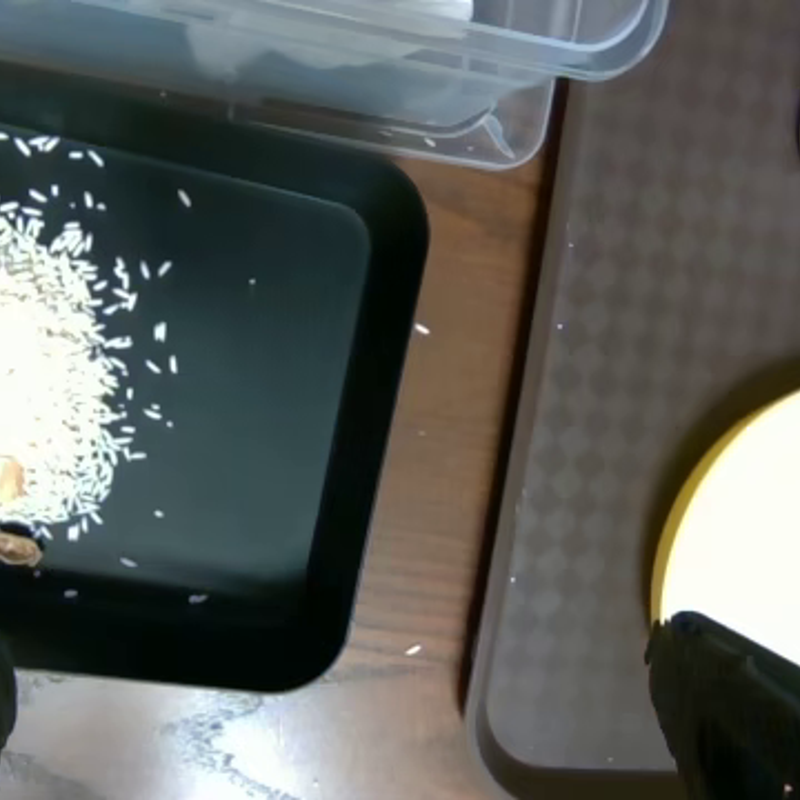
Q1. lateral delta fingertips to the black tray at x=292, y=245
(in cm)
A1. To be in line with the black tray at x=292, y=245, the fingertips should slide 1.2 cm left.

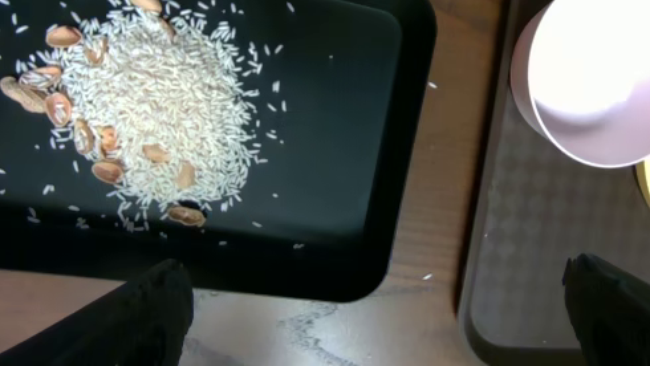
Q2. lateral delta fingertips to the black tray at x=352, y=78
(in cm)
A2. To be in line with the black tray at x=352, y=78, the fingertips should slide 1.4 cm left.

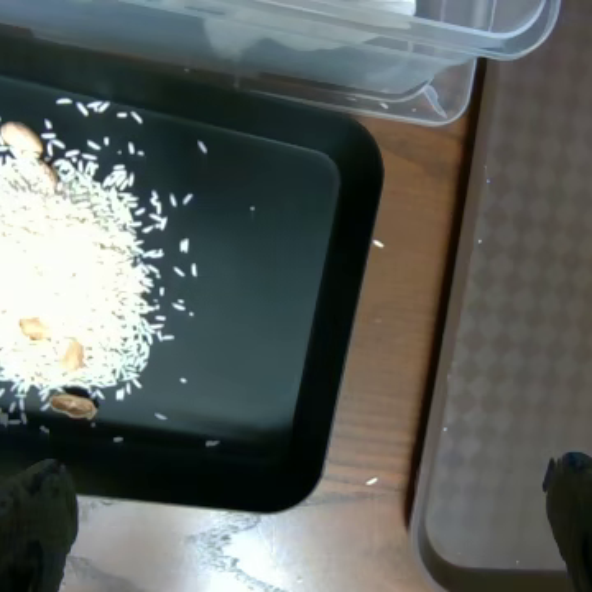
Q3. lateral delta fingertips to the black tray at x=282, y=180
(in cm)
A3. To be in line with the black tray at x=282, y=180, the fingertips should slide 1.2 cm left.

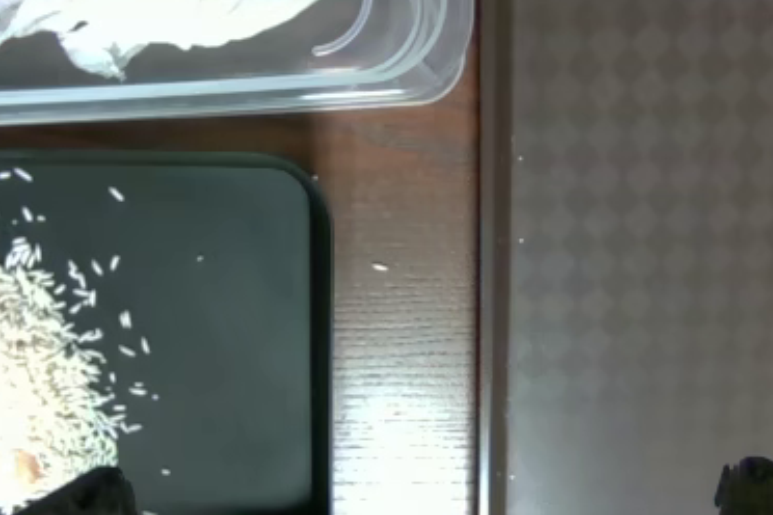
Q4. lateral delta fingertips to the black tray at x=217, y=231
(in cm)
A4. To be in line with the black tray at x=217, y=231, the fingertips should slide 7.9 cm left.

